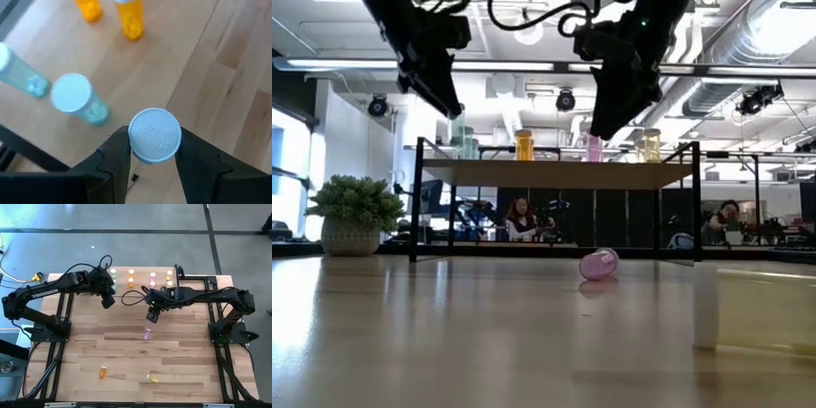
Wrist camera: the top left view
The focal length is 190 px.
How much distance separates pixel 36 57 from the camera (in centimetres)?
20.2

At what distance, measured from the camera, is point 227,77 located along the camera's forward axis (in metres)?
0.33

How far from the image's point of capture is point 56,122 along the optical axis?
182 mm

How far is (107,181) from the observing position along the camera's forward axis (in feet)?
0.16

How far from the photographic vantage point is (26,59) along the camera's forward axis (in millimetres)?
203

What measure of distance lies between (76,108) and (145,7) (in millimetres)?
148

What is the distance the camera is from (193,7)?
7.97 inches

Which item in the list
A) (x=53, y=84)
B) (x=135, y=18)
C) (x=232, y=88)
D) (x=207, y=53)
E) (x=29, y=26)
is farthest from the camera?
(x=207, y=53)

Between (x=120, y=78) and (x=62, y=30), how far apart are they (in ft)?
0.29

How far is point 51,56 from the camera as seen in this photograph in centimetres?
20.2

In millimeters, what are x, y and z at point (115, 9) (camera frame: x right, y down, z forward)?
(-23, -103, 211)

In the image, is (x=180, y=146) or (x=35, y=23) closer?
(x=180, y=146)

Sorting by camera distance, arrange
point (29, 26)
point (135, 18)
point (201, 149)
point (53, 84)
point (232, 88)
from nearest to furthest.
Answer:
point (201, 149) → point (135, 18) → point (53, 84) → point (29, 26) → point (232, 88)

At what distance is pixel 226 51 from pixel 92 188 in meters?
0.37

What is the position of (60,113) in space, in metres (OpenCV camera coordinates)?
(-0.072, 0.011, 0.184)

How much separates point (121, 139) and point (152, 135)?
1.6 centimetres

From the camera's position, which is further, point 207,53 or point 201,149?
point 207,53

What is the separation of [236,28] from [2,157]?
471 millimetres

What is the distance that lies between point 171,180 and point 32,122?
0.22 metres

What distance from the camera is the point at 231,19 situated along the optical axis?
1.179ft

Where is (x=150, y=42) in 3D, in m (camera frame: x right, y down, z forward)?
(0.015, -0.062, 0.196)

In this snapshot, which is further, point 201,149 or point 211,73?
point 211,73

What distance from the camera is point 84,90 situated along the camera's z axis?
122 millimetres
